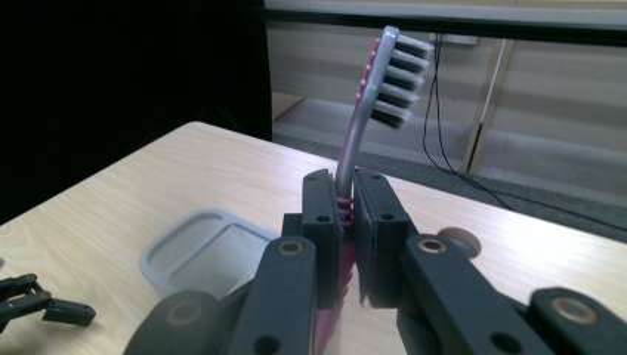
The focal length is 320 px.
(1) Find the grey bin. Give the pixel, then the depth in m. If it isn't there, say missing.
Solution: (198, 252), 0.25m
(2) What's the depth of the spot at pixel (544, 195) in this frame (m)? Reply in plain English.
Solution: Its depth is about 1.42m.
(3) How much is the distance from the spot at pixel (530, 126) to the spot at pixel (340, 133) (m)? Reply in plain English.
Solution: Just about 0.95m.
